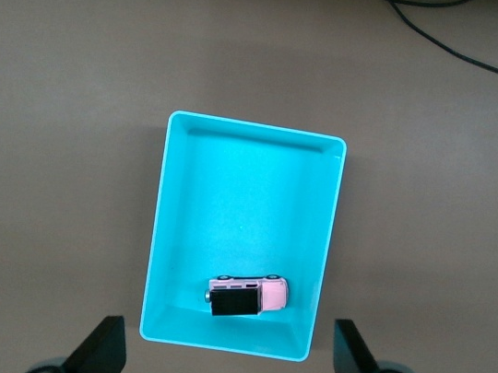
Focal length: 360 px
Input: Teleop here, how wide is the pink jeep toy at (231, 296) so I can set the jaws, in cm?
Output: The physical width of the pink jeep toy at (231, 296) comes out to 5.6 cm.
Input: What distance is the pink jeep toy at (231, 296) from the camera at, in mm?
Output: Seen from the camera, the pink jeep toy at (231, 296) lies at a depth of 545 mm.
